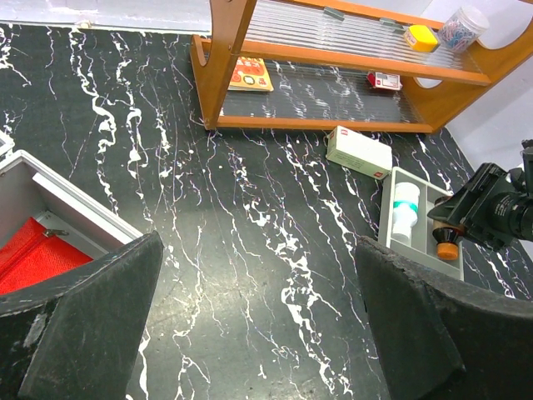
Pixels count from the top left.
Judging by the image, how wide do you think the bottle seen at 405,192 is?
38 millimetres.
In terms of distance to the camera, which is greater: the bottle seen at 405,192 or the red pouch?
The bottle.
